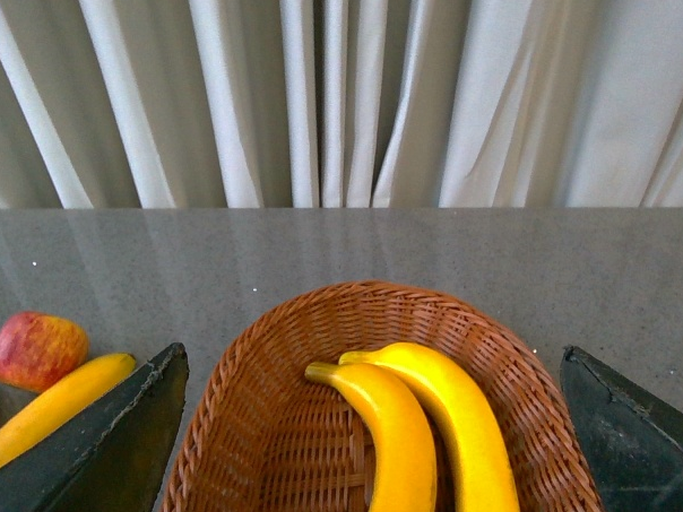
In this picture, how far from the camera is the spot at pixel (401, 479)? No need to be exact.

25 cm, roughly.

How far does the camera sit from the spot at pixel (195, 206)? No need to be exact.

It's roughly 70 cm from the lens.

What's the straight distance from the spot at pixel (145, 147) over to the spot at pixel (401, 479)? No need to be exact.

Estimated: 54 cm.

